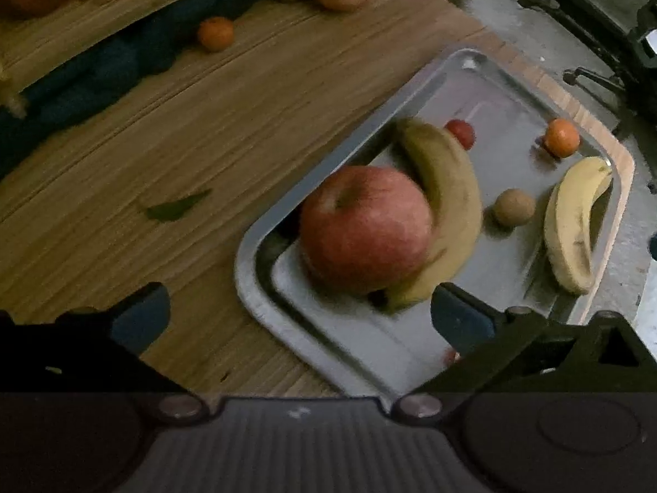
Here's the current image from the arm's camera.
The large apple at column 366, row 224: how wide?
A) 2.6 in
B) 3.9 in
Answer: A
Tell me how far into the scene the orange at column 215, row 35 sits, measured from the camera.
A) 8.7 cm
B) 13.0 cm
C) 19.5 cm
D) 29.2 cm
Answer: D
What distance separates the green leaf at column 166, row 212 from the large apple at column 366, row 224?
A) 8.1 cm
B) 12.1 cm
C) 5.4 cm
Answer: B
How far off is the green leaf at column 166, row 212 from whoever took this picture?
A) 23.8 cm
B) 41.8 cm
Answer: A
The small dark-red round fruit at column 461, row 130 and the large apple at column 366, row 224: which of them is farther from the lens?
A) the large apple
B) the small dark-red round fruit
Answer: B
